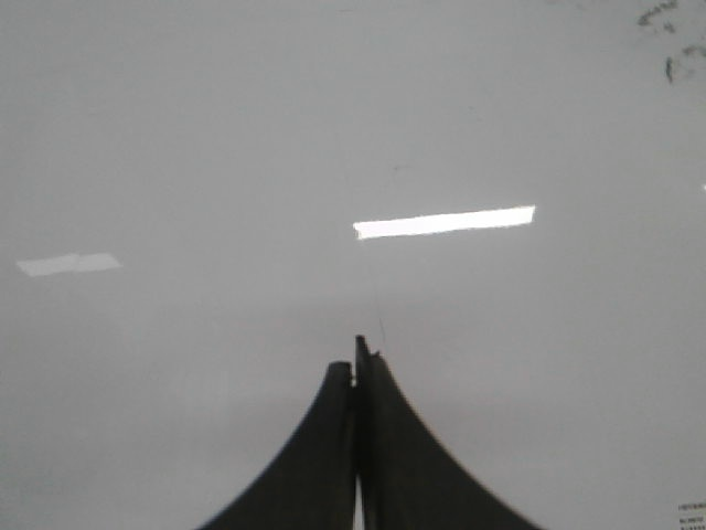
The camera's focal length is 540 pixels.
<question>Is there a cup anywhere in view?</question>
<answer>No, there's no cup.</answer>
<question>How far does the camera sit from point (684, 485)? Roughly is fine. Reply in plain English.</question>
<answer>Around 28cm.</answer>
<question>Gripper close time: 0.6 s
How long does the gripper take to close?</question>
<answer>The gripper takes 0.6 s to close.</answer>
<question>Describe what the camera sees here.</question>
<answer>A pale grey, smooth surface fills the view, with a bright white strip near the middle and a fainter one on the left. Dark gripper fingers rise to a point from the bottom edge. There are a few dark marks at the top right and a small patch of print at the bottom right.</answer>
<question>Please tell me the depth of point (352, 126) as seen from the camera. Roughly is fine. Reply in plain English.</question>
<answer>Around 32cm.</answer>
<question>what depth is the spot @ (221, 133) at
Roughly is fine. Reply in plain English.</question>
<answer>33cm from the camera.</answer>
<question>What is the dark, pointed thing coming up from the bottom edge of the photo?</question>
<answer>The gripper's fingers</answer>
